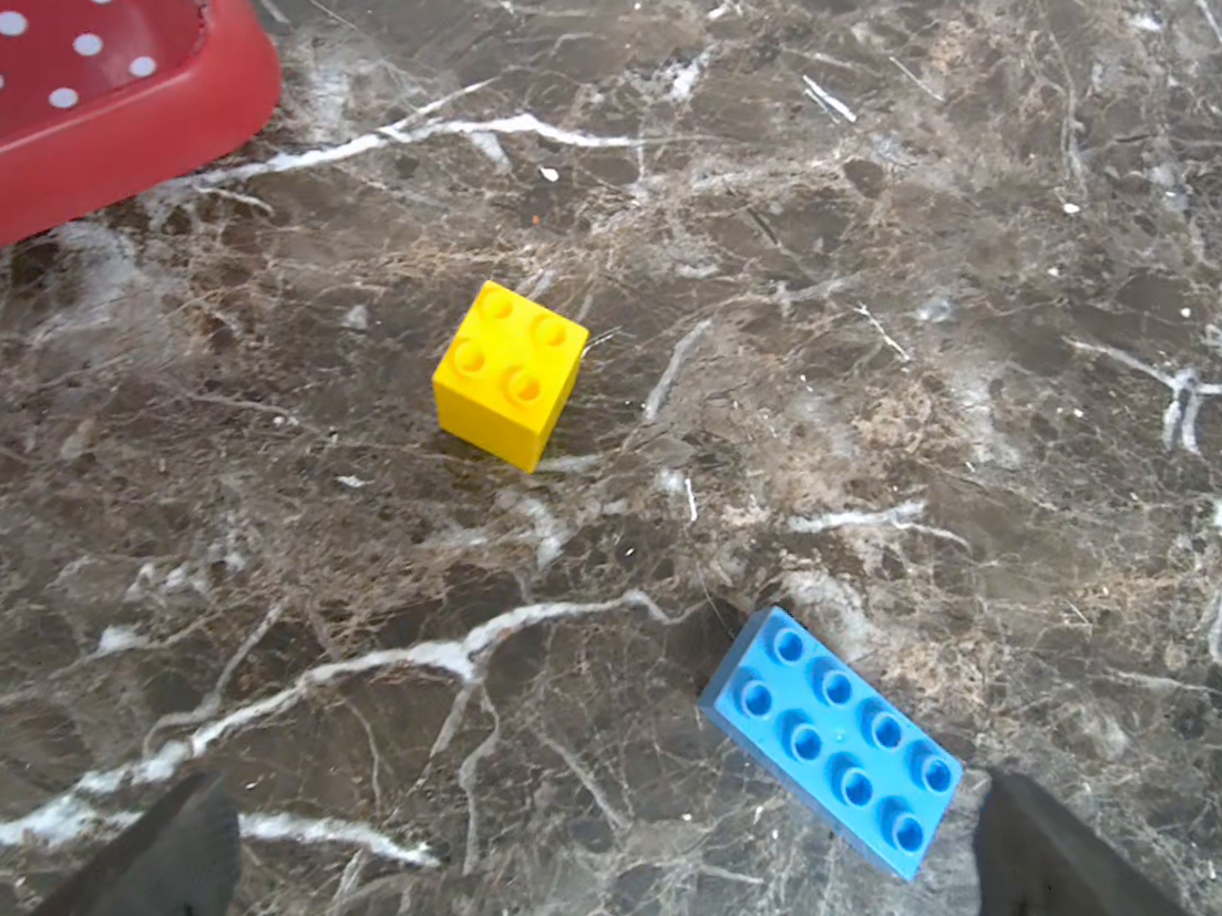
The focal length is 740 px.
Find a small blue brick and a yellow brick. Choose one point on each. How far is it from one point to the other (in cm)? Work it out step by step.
Small blue brick: at (788, 702), depth ≈ 19.7 cm
Yellow brick: at (507, 374), depth ≈ 19.5 cm
Difference across the image ≈ 11.0 cm
Depth difference = 19.7 - 19.5 = 0.2 cm
Straight-line distance = √(difference across the image² + depth difference²) = √(11.0² + 0.2²) = 11.0 cm
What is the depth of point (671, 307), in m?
0.25
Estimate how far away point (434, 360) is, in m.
0.24
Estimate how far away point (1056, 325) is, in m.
0.28
